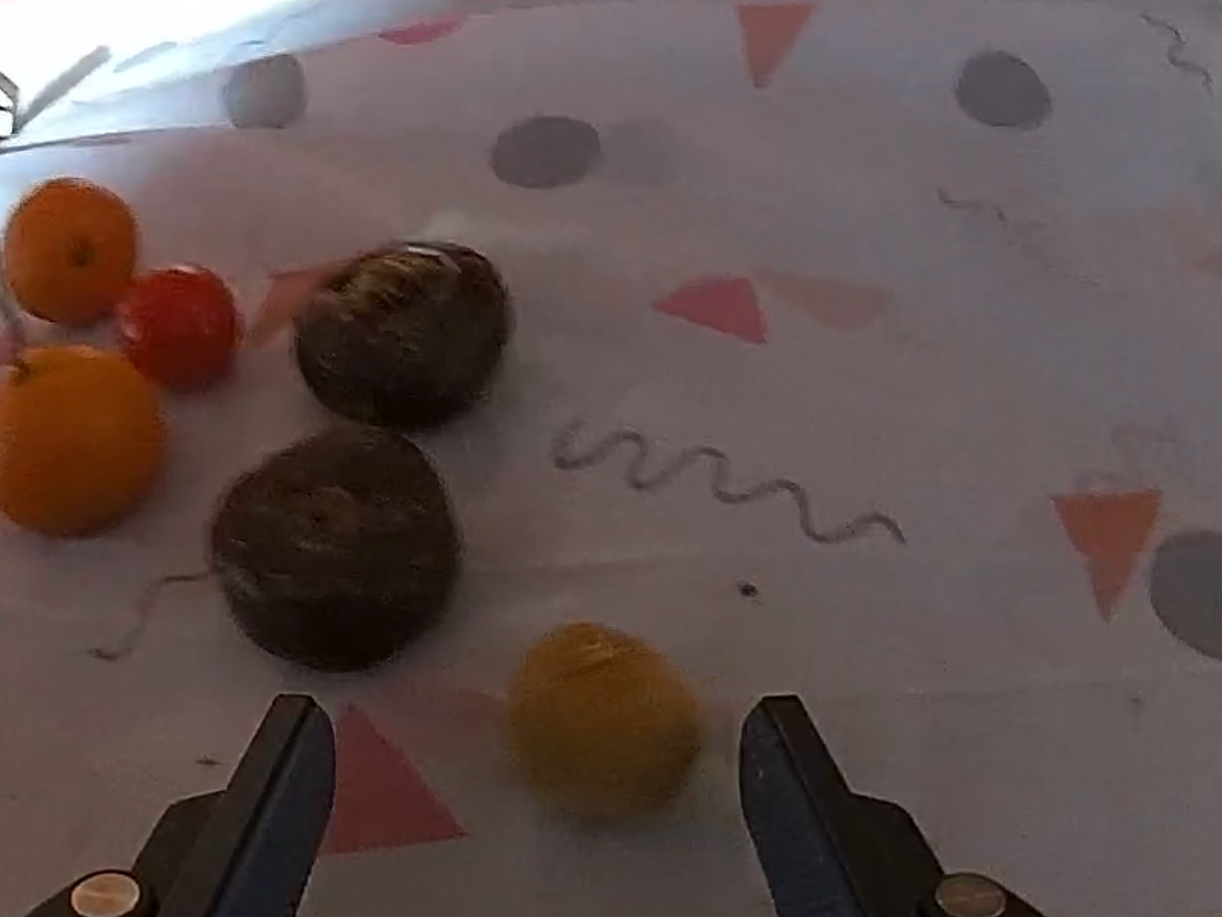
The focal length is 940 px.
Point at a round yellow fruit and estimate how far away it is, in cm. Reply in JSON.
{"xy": [601, 717], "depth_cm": 12.1}
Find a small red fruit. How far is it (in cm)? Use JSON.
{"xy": [178, 326], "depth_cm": 19.7}
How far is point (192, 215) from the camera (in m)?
0.256
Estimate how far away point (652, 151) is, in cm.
24.8
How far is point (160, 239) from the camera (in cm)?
25.0
